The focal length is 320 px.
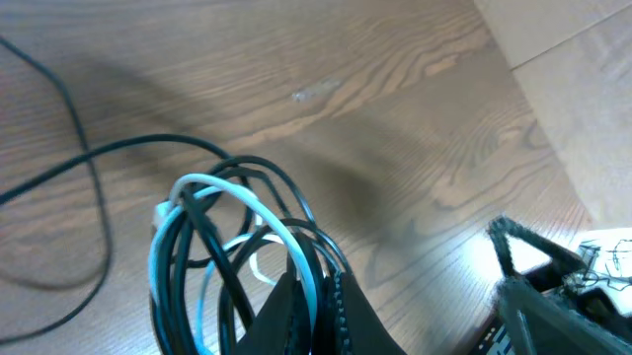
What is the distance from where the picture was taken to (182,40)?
1.213 feet

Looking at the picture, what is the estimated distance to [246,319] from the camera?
124 millimetres

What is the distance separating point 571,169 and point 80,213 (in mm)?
894

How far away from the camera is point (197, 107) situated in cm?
36.0

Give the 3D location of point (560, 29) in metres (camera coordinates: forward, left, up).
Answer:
(0.621, -0.473, 0.292)

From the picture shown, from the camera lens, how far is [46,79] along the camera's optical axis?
30.0 centimetres

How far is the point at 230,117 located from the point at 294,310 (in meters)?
0.332

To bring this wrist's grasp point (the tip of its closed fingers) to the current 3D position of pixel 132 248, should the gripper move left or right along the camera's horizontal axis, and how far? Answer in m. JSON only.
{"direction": "left", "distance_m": 0.173}

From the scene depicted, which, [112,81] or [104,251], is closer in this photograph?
[104,251]

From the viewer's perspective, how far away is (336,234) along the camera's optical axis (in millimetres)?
404

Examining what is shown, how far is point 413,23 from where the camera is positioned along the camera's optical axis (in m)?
0.579

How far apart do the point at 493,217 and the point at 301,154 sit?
374mm

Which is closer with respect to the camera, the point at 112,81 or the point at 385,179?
the point at 112,81

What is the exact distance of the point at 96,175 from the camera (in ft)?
0.984

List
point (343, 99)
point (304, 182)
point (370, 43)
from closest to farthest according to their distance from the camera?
point (304, 182), point (343, 99), point (370, 43)

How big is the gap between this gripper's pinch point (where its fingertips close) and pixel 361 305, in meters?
0.027

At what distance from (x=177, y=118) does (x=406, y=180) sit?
0.322 meters

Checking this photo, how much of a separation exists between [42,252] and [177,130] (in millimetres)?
159

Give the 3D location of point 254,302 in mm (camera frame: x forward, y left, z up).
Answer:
(338, 68, -131)

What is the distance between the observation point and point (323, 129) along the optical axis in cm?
43.3

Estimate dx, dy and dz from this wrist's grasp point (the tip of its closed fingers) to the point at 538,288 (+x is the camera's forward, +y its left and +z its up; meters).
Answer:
(0.180, -0.192, -0.062)

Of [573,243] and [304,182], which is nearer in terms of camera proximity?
[304,182]

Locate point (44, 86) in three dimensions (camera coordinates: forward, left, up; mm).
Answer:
(297, 256, 86)

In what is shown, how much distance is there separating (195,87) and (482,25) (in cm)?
63.9

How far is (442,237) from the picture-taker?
49.0 cm

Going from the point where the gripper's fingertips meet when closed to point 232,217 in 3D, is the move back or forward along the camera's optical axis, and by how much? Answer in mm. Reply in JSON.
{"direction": "forward", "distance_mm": 255}

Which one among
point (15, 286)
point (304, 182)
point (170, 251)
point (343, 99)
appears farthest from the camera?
point (343, 99)
